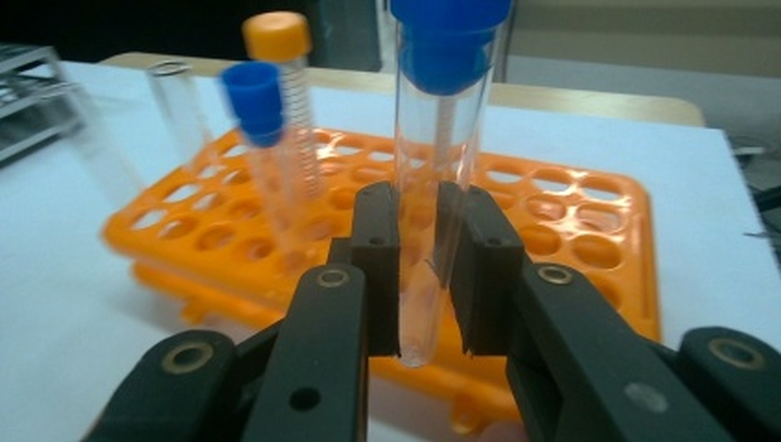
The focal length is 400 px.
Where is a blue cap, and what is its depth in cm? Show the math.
Position in the image: (251, 78)
Edges: (245, 63), (272, 143)
Size in pixels = √((272 - 245)² + (143 - 63)²) = 84 px
Real size ≈ 2.2 cm
Depth = focal length × real size / size in pixels = 400 × 2.2 / 84 = 10.5 cm
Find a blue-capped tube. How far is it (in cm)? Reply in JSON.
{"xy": [457, 65], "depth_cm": 4.9}
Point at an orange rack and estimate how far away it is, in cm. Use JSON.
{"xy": [190, 231], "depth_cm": 19.5}
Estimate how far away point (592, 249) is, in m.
0.160
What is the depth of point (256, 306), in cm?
17.3
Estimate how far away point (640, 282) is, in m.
0.144
